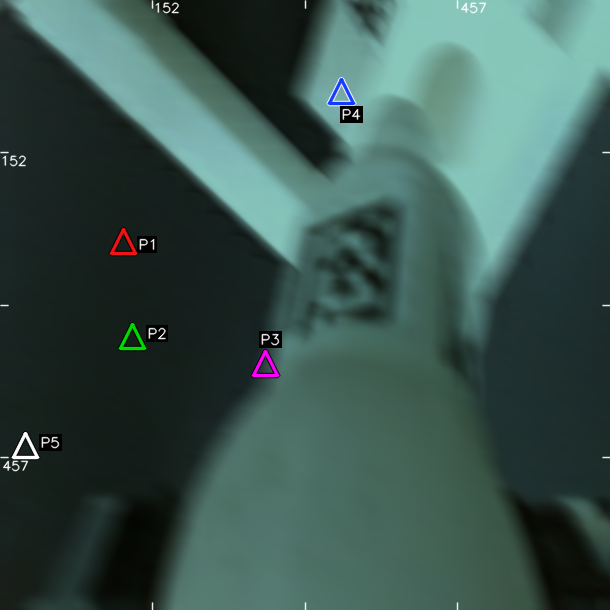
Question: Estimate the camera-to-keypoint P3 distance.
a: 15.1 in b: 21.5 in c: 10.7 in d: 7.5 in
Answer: c

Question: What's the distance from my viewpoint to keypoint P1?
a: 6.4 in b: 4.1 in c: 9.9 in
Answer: c

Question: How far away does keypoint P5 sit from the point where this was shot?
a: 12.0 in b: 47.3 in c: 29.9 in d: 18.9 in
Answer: a

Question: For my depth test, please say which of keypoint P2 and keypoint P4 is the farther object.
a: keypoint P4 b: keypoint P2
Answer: b

